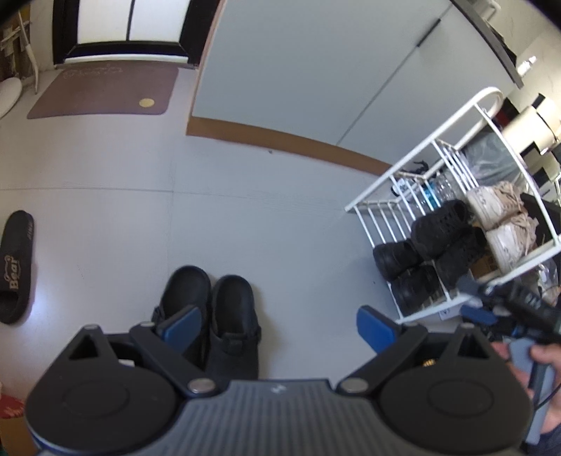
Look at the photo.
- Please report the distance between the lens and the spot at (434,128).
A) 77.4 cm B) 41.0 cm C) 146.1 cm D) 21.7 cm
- A) 77.4 cm
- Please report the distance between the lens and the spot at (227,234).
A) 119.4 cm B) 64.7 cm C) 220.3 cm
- B) 64.7 cm
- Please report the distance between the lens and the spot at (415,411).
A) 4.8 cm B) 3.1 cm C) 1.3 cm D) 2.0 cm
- A) 4.8 cm
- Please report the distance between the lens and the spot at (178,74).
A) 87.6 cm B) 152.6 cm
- A) 87.6 cm
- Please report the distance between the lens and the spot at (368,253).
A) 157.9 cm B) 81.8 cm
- B) 81.8 cm
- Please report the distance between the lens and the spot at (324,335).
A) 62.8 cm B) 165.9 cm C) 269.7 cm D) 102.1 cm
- A) 62.8 cm
